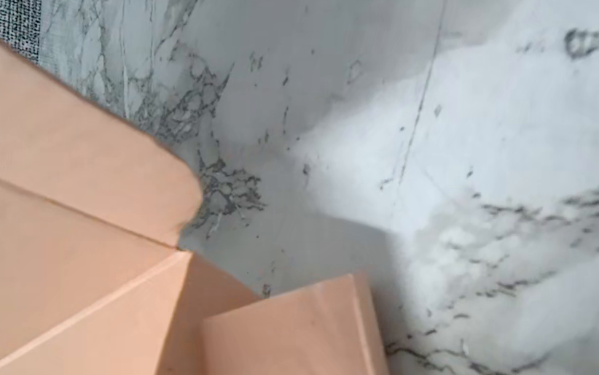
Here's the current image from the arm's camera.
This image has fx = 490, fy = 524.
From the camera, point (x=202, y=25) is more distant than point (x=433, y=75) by 12.6 centimeters.
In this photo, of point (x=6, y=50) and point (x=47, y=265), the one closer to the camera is point (x=6, y=50).
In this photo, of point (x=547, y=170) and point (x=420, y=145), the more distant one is point (x=420, y=145).
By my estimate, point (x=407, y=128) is 11.7 centimeters from the camera.
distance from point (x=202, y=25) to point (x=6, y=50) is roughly 16.2 centimeters
